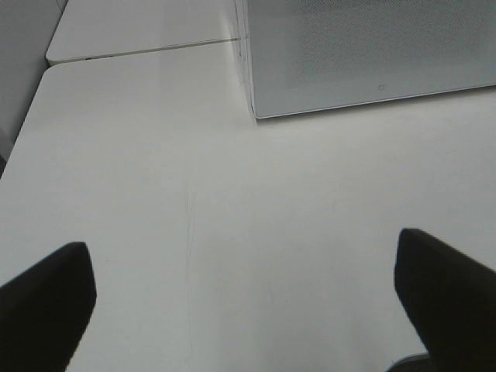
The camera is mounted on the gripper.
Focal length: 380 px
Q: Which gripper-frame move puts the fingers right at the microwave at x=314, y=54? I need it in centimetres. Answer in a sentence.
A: It's 8.7 centimeters right, 3.8 centimeters up and 37.6 centimeters forward.
